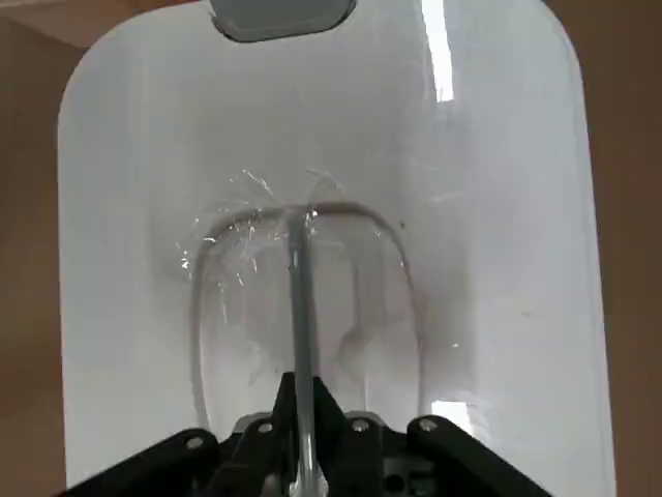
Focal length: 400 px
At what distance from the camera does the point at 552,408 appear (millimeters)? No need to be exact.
160 mm
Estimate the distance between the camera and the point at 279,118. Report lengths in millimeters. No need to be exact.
180 mm
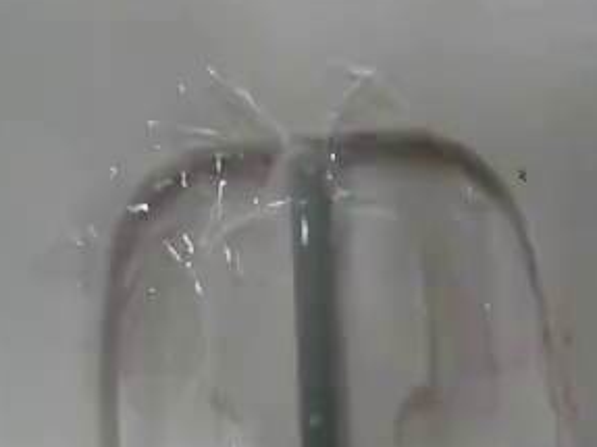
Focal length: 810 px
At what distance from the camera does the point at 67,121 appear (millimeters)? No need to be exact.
222 mm
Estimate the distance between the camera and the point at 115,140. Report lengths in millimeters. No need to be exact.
219 mm
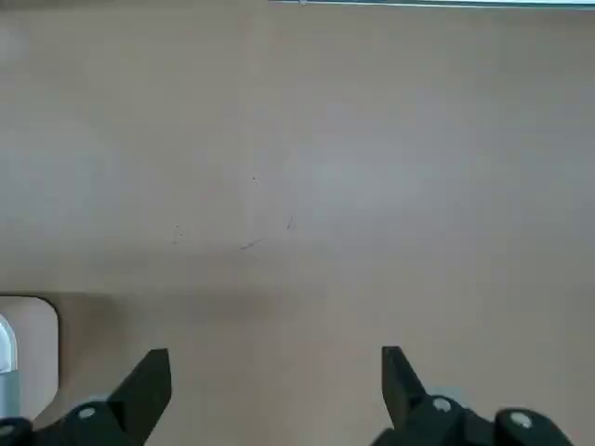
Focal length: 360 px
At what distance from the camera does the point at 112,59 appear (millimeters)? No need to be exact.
595 mm
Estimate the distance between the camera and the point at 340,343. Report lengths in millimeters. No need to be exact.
622 mm
